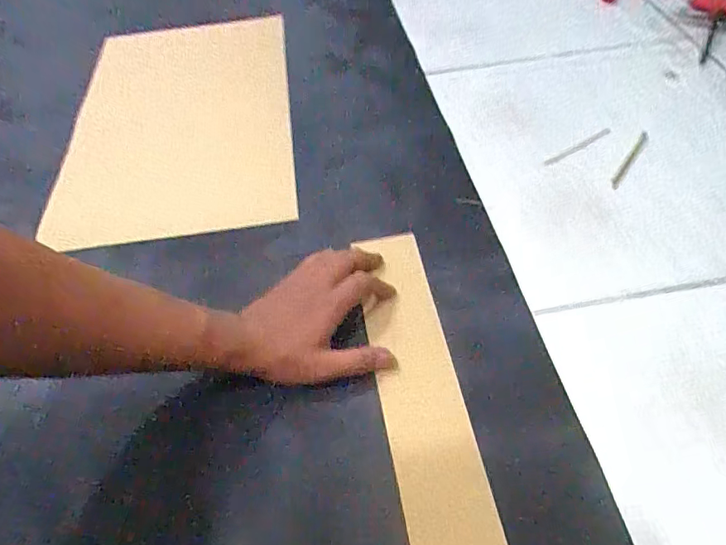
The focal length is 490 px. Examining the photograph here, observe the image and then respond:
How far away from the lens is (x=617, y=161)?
0.55 m

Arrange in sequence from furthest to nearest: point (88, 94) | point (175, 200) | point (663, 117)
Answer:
point (663, 117) → point (175, 200) → point (88, 94)

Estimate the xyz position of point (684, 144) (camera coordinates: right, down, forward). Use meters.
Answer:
(0.374, -0.149, 0.566)

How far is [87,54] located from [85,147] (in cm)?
10.6

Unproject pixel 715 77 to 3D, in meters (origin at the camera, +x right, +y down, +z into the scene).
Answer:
(0.465, -0.257, 0.641)

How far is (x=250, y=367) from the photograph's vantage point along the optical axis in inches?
14.74

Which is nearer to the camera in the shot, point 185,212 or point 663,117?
point 185,212

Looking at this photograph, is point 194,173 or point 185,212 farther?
point 185,212

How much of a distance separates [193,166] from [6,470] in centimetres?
26.4

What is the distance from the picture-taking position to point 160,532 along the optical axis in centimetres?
32.9

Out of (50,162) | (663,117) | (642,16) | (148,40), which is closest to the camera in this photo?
(148,40)

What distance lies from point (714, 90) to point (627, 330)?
40.5 centimetres

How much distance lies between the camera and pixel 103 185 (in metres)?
0.45

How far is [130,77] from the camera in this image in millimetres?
341

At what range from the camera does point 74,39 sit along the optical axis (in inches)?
12.56

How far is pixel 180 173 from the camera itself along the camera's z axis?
0.44m

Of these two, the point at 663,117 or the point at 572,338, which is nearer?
the point at 572,338

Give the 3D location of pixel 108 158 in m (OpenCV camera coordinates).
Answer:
(-0.225, -0.100, 0.427)

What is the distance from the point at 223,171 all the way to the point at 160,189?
0.07 metres

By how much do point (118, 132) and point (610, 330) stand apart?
1.499ft

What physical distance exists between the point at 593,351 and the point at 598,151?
25.7cm

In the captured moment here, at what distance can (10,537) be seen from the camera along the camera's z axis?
29.3cm

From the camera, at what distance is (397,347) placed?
0.43 m
